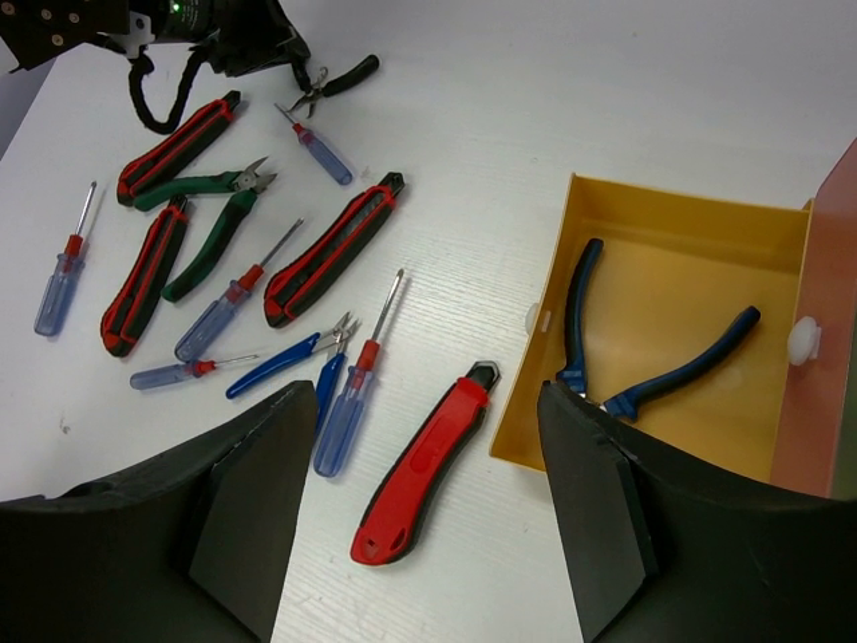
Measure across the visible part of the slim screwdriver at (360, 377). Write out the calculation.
Actual span ≈ 16.1 cm
Opposite edges: (322, 474), (403, 271)
Span in the image = sqrt((403 - 322)^2 + (474 - 271)^2) = 219 px
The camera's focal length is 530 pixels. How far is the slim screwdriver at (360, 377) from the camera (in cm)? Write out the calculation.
Distance from the camera = focal length * actual span / span in the image = 530 * 16.1 / 219 = 39.0 cm
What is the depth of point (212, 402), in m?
0.435
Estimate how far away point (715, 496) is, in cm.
6.7
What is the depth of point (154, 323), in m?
0.477
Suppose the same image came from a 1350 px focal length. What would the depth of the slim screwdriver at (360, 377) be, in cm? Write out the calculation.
Distance from the camera = focal length * actual span / span in the image = 1350 * 16.1 / 219 = 99.2 cm
